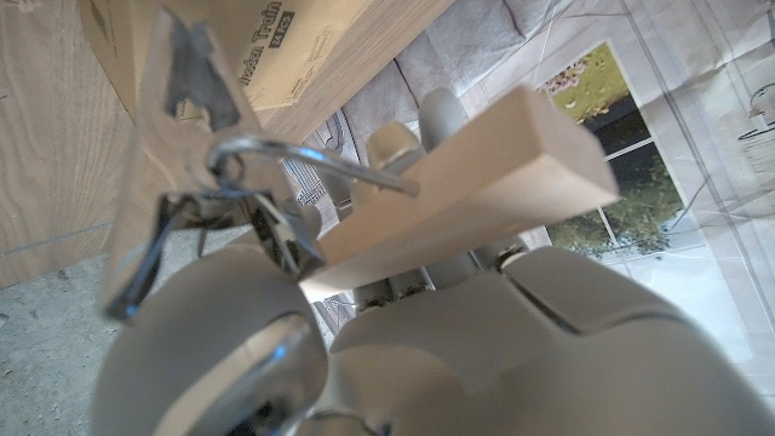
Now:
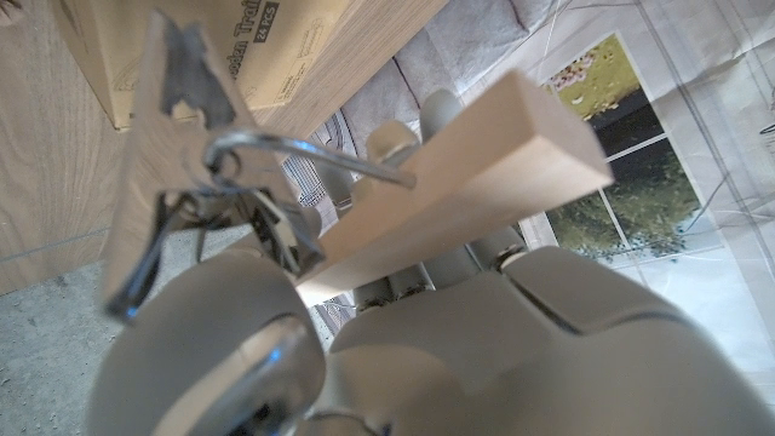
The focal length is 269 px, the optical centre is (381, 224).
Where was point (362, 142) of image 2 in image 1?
[363, 141]
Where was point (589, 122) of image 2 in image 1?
[581, 126]
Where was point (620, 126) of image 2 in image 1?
[610, 130]
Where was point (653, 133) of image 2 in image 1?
[640, 137]
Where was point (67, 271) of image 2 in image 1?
[68, 265]
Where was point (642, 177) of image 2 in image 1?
[630, 179]
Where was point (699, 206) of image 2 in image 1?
[682, 207]
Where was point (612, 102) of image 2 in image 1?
[602, 107]
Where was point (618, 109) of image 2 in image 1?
[608, 114]
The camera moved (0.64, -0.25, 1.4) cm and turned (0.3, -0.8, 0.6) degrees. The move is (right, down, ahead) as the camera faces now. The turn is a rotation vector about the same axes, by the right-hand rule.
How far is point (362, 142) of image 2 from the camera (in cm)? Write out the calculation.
Same point in image 1: (363, 141)
Lens distortion: small
Without the rotation = (363, 141) rotated by (-0.3, 0.8, -0.6) degrees = (366, 143)
Parallax in x = 366 - 362 = 4 px, too small to triangulate
Depth ≈ 58.7 cm
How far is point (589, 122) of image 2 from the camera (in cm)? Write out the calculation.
Same point in image 1: (581, 126)
Lens distortion: small, but non-square pixels can throw off triangulation
Depth ≈ 35.4 cm
